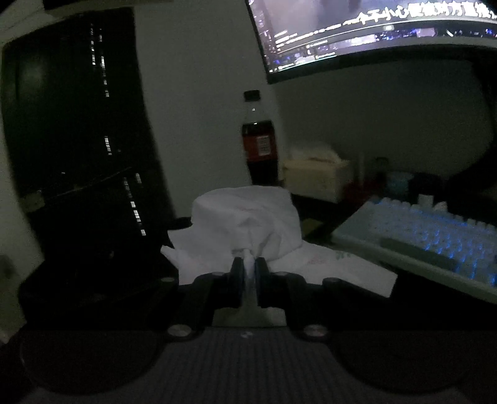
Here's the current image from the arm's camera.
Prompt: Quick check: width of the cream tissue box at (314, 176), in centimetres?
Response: About 16.6 centimetres.

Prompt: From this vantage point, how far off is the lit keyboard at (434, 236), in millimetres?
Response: Depth: 233 millimetres.

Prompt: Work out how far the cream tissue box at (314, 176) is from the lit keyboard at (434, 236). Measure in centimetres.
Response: I get 27.6 centimetres.

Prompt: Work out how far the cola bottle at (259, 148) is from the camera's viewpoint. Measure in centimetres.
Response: Somewhere near 39.4 centimetres.

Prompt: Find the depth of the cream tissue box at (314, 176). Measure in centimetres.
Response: Its depth is about 46.7 centimetres.

